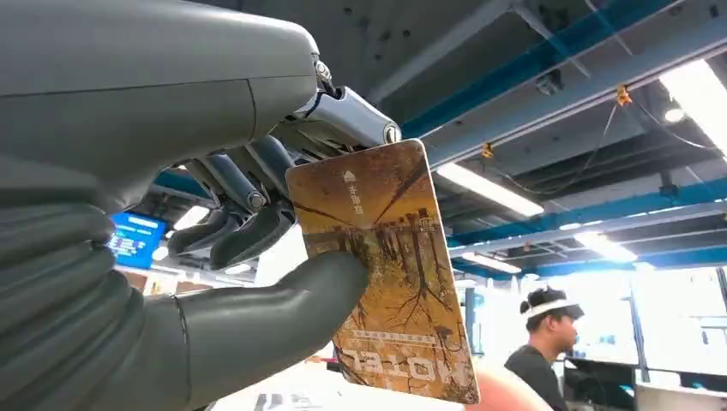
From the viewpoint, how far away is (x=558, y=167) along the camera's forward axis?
3.69 meters

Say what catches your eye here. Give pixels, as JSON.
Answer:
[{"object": "card", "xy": [387, 275]}]

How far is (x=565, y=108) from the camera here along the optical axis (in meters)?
2.41
